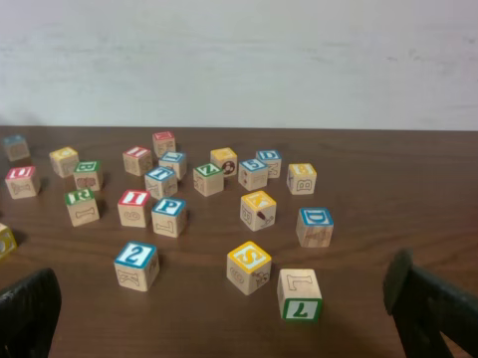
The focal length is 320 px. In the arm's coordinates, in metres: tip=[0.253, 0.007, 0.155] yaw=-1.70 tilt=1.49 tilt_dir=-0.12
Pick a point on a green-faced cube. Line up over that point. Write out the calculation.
Green-faced cube: at (298, 287)
Where the gripper would land: below the image
Gap right in the image ≈ 0.060 m
Gap up in the image ≈ 0.117 m
Image right, in the arm's axes = (cos(yaw), sin(yaw)) = (cos(-1.70), sin(-1.70)) = (-0.129, -0.992)
Image up, in the arm's axes = (-sin(yaw), cos(yaw)) = (0.992, -0.129)
Move = gap right × image right + gap up × image up = 0.060 × (-0.129, -0.992) + 0.117 × (0.992, -0.129) = (0.108, -0.075) m
Goal = tip + move = (0.253, 0.007) + (0.108, -0.075) = (0.361, -0.068) m
Distance to move = √(0.108² + (-0.075)²) = 0.131 m
Lined up already (within 0.02 m)? 0.131 ≥ 0.02, so no
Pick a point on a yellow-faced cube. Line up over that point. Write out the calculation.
Yellow-faced cube: at (258, 204)
Where the gripper would land: below the image
Gap right in the image ≈ 0.038 m
Gap up in the image ≈ 0.227 m
Image right, in the arm's axes = (cos(yaw), sin(yaw)) = (cos(-1.70), sin(-1.70)) = (-0.129, -0.992)
Image up, in the arm's axes = (-sin(yaw), cos(yaw)) = (0.992, -0.129)
Move = gap right × image right + gap up × image up = 0.038 × (-0.129, -0.992) + 0.227 × (0.992, -0.129) = (0.220, -0.067) m
Goal = tip + move = (0.253, 0.007) + (0.220, -0.067) = (0.473, -0.060) m
Distance to move = √(0.220² + (-0.067)²) = 0.230 m
Lined up already (within 0.02 m)? 0.230 ≥ 0.02, so no
